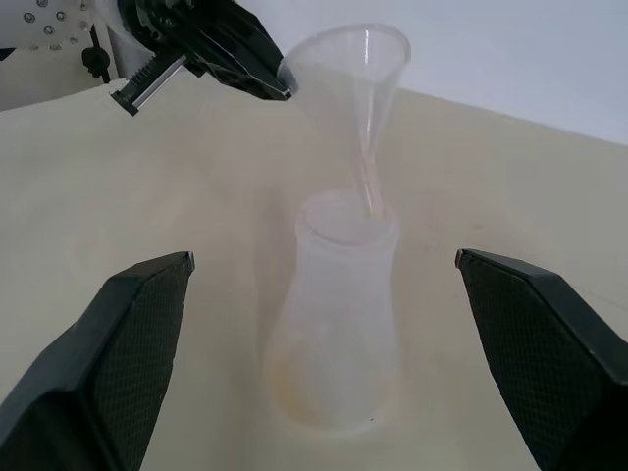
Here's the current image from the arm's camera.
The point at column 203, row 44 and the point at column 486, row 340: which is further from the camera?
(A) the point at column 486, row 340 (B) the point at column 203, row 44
(B) the point at column 203, row 44
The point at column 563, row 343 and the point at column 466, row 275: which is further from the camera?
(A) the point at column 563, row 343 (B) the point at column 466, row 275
(B) the point at column 466, row 275
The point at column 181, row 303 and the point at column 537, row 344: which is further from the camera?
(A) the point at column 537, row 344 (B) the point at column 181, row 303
(B) the point at column 181, row 303
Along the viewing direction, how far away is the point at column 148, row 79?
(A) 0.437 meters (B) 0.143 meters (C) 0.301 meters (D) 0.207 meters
(D) 0.207 meters
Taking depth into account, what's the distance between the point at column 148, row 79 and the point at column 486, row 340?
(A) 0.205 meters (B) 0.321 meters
(A) 0.205 meters
